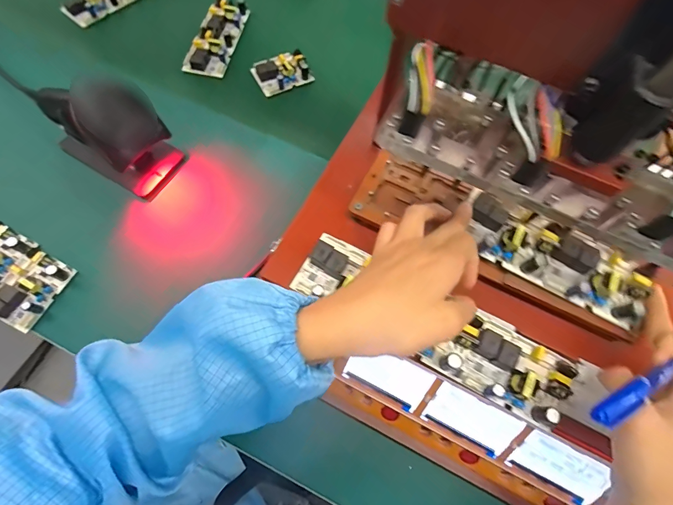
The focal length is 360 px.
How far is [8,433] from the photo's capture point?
24.0 centimetres

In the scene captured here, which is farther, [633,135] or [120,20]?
[120,20]

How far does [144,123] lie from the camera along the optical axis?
1.275ft

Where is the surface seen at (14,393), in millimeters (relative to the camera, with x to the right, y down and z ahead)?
(-228, 100, 255)

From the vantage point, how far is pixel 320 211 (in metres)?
0.349

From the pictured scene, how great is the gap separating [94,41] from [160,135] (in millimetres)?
358

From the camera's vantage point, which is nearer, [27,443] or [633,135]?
[633,135]

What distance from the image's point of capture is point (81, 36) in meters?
0.591

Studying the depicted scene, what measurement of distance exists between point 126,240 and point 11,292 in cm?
12.1

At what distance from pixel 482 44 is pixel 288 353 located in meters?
0.232

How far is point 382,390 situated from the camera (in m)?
0.342

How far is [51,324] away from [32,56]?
0.456m

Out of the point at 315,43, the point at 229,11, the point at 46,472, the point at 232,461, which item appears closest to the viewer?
the point at 46,472

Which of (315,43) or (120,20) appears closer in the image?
(120,20)

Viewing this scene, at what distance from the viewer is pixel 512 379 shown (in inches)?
11.44

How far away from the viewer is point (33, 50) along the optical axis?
22.49 inches

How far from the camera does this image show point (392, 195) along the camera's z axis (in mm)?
349

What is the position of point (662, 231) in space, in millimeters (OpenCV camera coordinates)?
(191, -12, 211)

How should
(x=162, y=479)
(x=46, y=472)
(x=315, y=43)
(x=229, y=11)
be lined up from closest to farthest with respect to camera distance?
(x=46, y=472), (x=162, y=479), (x=229, y=11), (x=315, y=43)

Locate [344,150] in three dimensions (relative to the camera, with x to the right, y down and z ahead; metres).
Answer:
(0.009, -0.108, 0.382)

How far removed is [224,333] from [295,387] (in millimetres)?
52

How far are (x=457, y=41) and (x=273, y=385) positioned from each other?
0.805 ft

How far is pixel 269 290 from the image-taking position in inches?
9.96
